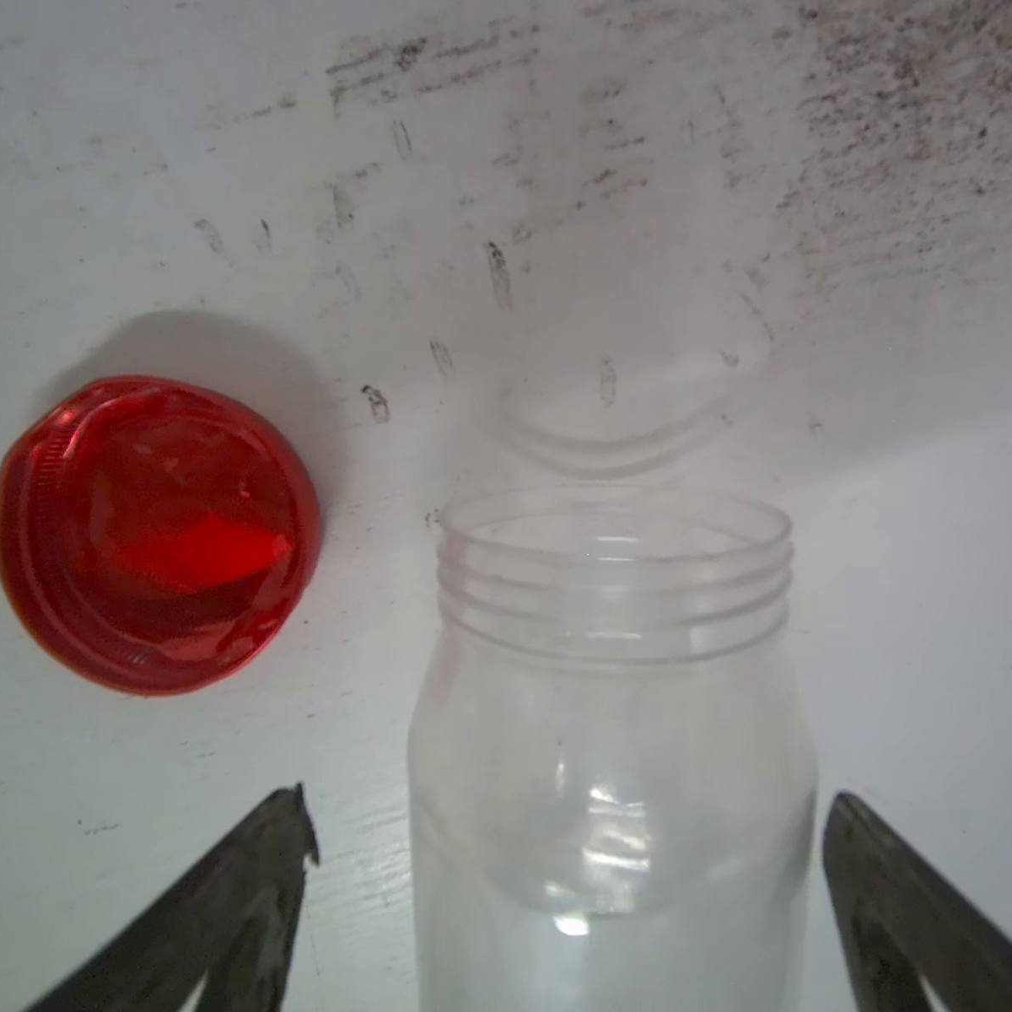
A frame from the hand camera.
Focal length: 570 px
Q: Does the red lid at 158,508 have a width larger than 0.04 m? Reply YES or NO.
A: YES.
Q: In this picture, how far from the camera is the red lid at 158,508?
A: 5.1 in.
